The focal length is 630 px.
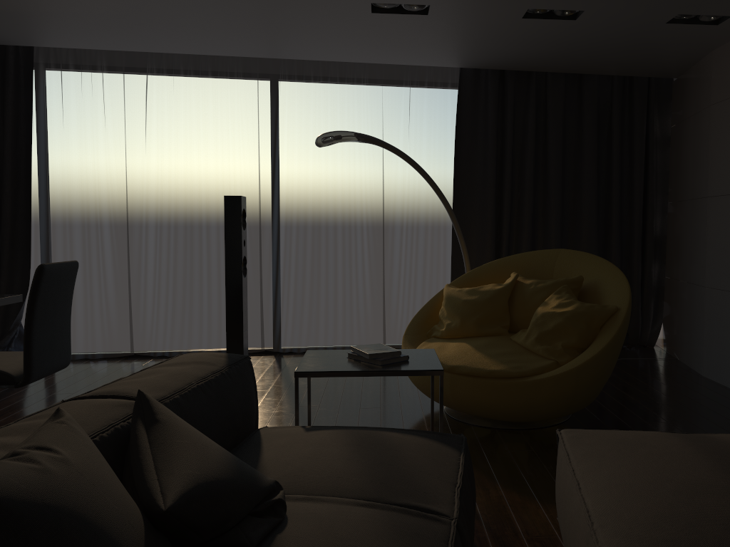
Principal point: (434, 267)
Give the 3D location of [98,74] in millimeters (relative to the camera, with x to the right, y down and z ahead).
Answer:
(-2797, -1608, 5225)

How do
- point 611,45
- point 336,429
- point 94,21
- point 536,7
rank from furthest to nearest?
point 611,45
point 94,21
point 536,7
point 336,429

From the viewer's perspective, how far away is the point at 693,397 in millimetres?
4278

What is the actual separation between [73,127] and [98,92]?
0.36 meters

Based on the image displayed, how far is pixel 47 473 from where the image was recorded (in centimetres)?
106

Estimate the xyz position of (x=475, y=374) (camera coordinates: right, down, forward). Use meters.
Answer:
(0.23, 0.59, 3.44)

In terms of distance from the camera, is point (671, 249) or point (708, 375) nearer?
point (708, 375)

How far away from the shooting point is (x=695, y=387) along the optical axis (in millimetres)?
4552

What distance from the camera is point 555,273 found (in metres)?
4.23

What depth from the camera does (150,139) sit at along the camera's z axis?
530 cm

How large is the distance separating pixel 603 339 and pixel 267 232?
10.9 ft

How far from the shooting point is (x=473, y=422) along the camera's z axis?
366 centimetres

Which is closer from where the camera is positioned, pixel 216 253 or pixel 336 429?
pixel 336 429

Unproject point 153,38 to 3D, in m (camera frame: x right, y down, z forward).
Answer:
(-2.02, -1.65, 4.52)

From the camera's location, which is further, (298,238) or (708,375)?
(298,238)

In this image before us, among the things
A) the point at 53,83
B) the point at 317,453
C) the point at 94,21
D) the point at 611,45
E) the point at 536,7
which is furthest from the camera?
the point at 53,83

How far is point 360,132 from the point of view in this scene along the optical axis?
18.4 ft

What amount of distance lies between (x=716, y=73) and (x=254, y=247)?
402 centimetres

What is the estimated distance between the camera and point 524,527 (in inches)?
94.0

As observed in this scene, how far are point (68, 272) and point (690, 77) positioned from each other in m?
4.79

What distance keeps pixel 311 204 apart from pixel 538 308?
2.69 meters

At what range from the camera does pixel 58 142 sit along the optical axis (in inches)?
207

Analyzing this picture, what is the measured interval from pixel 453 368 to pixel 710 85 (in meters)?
3.08
